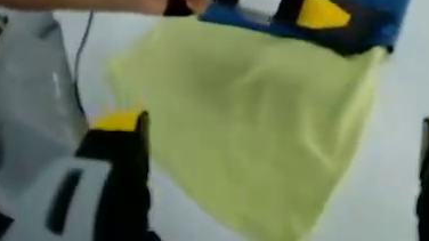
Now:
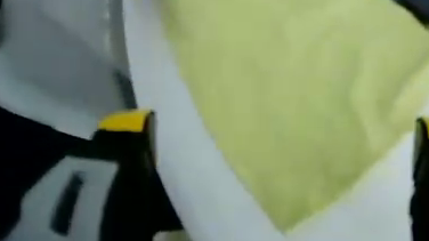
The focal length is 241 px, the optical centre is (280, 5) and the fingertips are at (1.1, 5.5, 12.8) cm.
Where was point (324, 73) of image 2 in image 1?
[268, 125]
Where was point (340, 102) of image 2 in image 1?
[289, 145]
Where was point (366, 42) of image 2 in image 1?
[297, 87]
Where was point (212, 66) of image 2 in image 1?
[175, 143]
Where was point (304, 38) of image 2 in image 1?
[242, 100]
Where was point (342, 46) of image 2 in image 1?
[277, 96]
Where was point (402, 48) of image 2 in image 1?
[329, 83]
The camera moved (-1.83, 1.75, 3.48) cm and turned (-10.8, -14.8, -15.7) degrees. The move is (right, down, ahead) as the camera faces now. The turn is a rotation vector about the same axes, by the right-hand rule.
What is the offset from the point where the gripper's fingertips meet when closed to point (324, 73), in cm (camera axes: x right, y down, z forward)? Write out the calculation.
Match in image 1: (268, 125)
Lens distortion: too large to triangulate
Depth ≈ 19.7 cm
Right of the camera ≈ 3.7 cm
Down from the camera ≈ 5.8 cm
From the fingertips = (right, down, depth) - fingertips = (3.7, 5.8, 19.7) - (1.1, 5.5, 12.8) = (2.6, 0.3, 6.9) cm
Between the fingers? no
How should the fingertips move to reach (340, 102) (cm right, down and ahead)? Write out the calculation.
Match in image 1: (289, 145)
Lens distortion: too large to triangulate
Depth ≈ 17.6 cm
Right of the camera ≈ 4.7 cm
Down from the camera ≈ 7.7 cm
From the fingertips = (right, down, depth) - fingertips = (4.7, 7.7, 17.6) - (1.1, 5.5, 12.8) = (3.6, 2.2, 4.8) cm
Between the fingers? no
